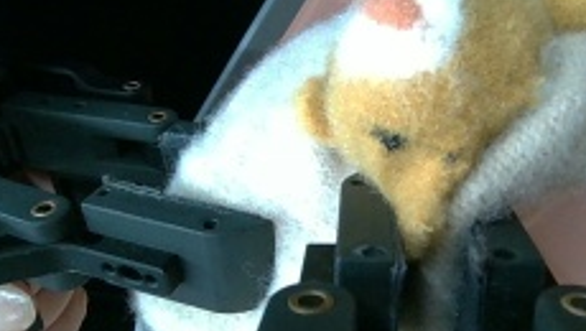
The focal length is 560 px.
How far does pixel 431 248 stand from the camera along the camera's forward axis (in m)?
0.091

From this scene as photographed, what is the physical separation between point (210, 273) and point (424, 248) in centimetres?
4.5

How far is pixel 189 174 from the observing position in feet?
0.455

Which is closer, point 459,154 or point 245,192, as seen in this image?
point 459,154

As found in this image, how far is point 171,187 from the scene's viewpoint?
0.488ft

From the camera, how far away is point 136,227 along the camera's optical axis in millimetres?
121

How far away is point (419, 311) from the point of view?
0.093 metres

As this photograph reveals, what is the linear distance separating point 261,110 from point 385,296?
53 mm

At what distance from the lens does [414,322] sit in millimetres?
94

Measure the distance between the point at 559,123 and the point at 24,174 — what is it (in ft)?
0.506

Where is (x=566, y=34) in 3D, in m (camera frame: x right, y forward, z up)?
(0.049, 0.094, 0.023)

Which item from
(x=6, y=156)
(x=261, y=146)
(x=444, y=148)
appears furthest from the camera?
(x=6, y=156)

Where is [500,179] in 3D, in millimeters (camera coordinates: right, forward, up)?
(34, 89, -2)

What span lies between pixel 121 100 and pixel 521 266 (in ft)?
0.442

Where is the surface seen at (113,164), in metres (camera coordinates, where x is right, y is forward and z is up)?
(-0.051, 0.167, 0.000)

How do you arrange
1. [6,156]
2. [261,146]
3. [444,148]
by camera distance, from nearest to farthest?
[444,148], [261,146], [6,156]

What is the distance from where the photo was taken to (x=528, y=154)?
0.288ft

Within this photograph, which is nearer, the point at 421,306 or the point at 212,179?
the point at 421,306

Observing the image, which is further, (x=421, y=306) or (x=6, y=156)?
(x=6, y=156)

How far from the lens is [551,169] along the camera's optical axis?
0.292 feet

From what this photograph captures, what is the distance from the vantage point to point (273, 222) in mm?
109

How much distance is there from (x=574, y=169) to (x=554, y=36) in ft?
0.078
